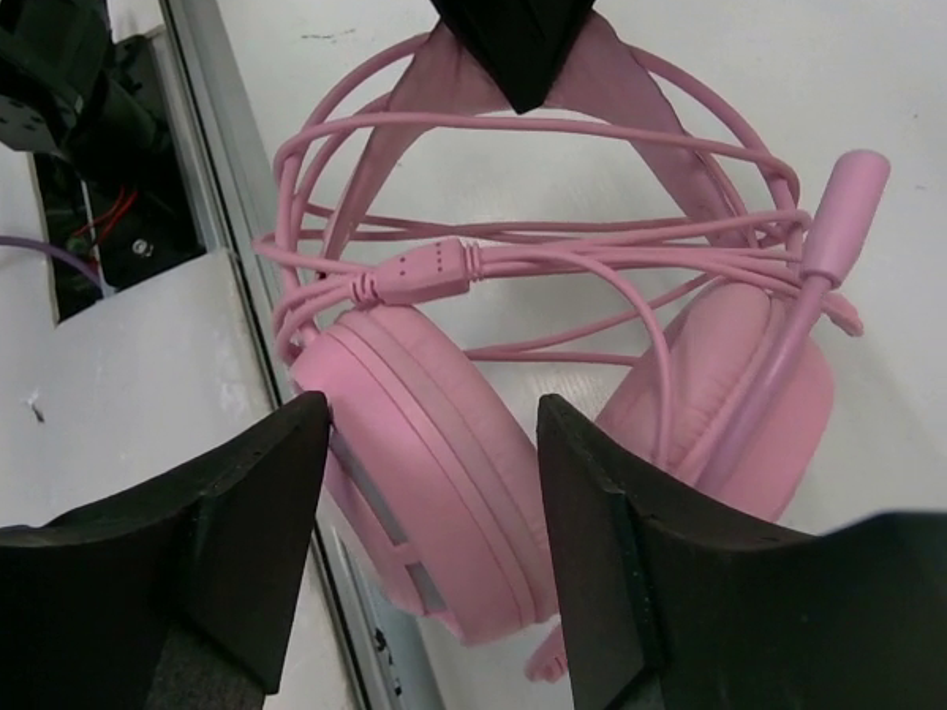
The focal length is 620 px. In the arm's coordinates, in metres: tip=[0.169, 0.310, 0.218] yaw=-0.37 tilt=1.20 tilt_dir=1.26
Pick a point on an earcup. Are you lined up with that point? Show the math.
Earcup: at (432, 479)
Going straight down, the gripper lands at: (430, 405)
Offset right in the picture ≈ 0.001 m
Offset up in the picture ≈ -0.018 m
Picture right, in the arm's axes = (cos(yaw), sin(yaw)) = (cos(-0.37), sin(-0.37)) = (0.932, -0.362)
Picture up, in the arm's axes = (-sin(yaw), cos(yaw)) = (0.362, 0.932)
Move = offset right × picture right + offset up × picture up = 0.001 × (0.932, -0.362) + (-0.018) × (0.362, 0.932) = (-0.006, -0.017) m
New position = tip + move = (0.169, 0.310) + (-0.006, -0.017) = (0.163, 0.293) m
Distance to move = √((-0.006)² + (-0.017)²) = 0.018 m
Lined up (within 0.02 m)? 0.018 < 0.02, so yes
